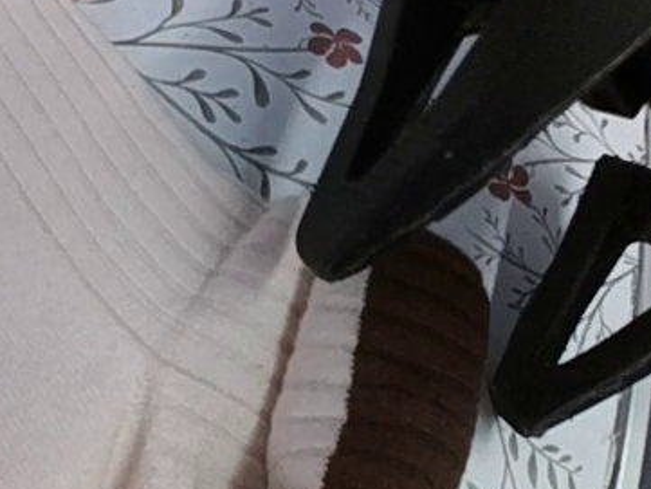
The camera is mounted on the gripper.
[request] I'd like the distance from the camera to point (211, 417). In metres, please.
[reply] 0.099
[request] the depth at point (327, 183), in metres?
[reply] 0.099
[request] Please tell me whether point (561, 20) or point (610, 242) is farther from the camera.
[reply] point (610, 242)
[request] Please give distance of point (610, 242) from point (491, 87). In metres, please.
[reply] 0.087
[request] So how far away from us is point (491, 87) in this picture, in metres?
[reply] 0.075
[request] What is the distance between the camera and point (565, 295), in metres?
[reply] 0.137
